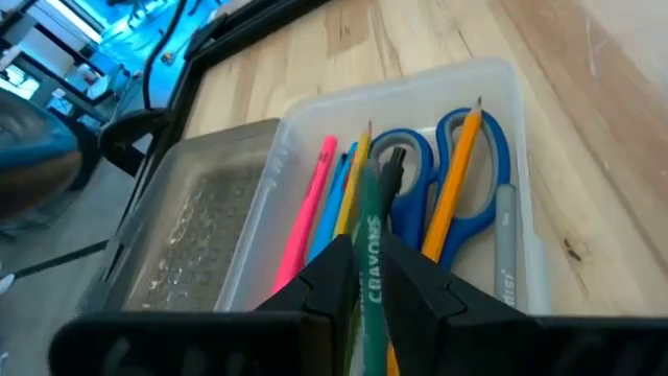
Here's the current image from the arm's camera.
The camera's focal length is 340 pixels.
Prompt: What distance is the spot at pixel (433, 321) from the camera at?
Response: 6.2 cm.

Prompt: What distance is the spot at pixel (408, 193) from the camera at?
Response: 16.9 cm.

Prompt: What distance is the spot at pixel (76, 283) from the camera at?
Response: 191.8 cm.

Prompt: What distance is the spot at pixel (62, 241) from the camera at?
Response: 227.7 cm.

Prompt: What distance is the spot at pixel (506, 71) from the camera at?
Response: 16.0 cm.

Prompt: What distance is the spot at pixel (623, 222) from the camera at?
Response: 13.2 cm.

